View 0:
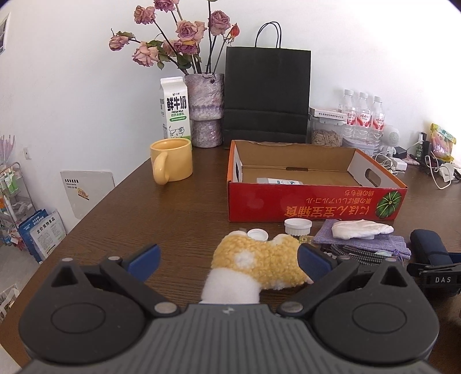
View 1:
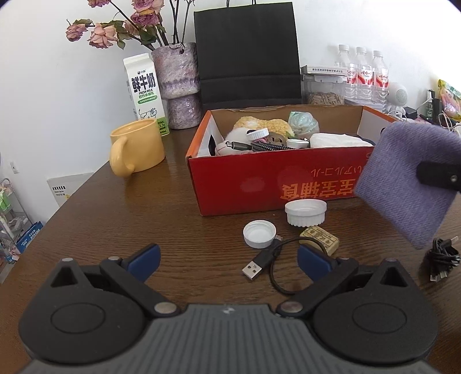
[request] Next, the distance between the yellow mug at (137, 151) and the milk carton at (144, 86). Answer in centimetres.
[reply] 23
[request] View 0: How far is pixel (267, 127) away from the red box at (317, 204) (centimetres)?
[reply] 38
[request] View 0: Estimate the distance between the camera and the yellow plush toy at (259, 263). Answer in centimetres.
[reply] 19
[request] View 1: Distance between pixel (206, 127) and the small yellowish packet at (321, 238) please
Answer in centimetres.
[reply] 22
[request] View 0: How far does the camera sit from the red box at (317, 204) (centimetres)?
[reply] 31
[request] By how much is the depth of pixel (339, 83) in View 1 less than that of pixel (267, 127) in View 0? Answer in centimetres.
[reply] 18
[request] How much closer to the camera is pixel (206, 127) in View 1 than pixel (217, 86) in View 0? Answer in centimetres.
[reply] 28
